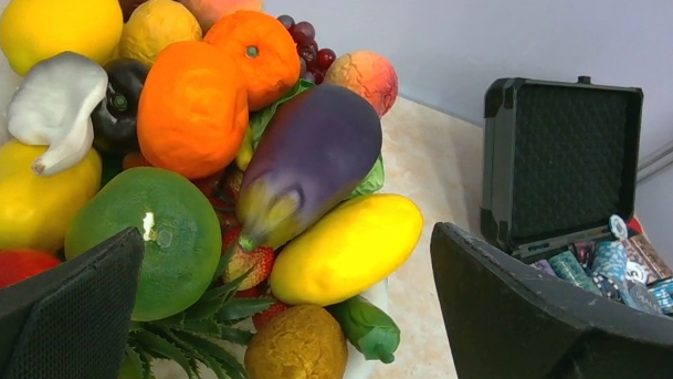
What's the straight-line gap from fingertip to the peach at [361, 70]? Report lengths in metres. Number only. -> 0.275
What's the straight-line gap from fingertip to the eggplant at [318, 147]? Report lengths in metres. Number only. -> 0.139
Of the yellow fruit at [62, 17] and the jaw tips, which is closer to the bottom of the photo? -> the jaw tips
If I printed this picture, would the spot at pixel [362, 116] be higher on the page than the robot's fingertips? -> yes
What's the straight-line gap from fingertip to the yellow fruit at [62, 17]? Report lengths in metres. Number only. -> 0.231
